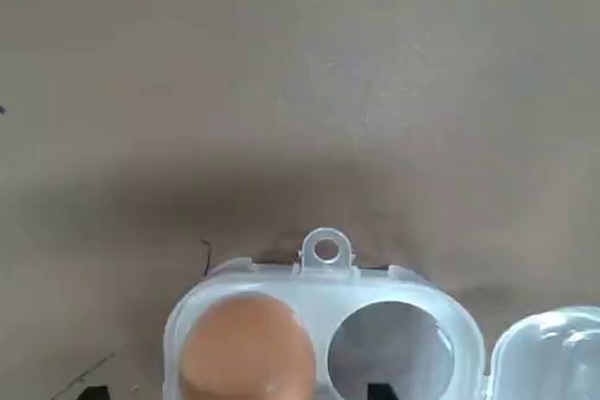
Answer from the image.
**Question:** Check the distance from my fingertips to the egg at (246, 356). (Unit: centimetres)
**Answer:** 3.1 centimetres.

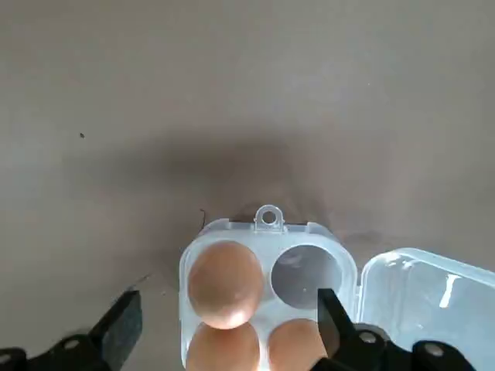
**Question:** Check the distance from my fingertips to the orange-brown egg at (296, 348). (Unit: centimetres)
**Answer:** 5.1 centimetres.

